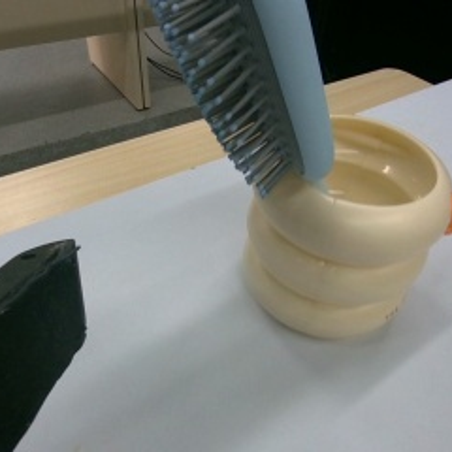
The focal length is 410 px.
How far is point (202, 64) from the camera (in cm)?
12.6
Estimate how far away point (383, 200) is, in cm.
24.7
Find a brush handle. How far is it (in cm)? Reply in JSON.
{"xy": [309, 125], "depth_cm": 14.2}
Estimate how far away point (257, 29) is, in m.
0.120
